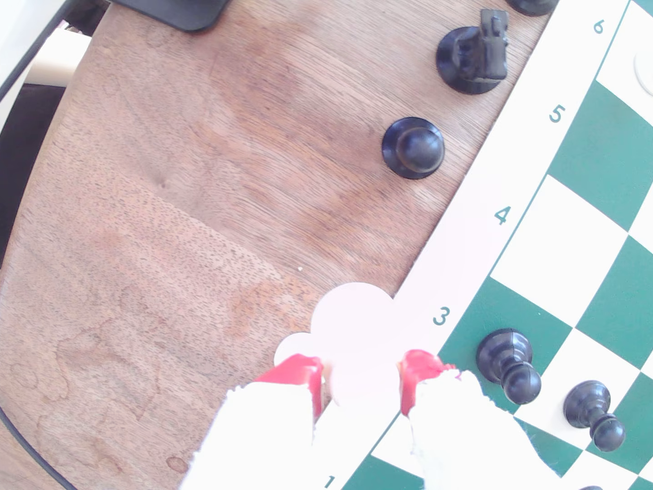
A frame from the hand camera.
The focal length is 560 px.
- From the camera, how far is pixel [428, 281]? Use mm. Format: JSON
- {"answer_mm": 170}
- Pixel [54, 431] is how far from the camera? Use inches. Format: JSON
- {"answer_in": 7.7}
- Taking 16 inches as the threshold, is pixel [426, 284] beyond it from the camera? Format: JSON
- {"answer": false}
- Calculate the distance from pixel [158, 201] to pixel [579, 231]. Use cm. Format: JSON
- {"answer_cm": 13.6}
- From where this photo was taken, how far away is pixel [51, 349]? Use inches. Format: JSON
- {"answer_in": 7.4}
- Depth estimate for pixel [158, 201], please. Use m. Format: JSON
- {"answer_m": 0.173}
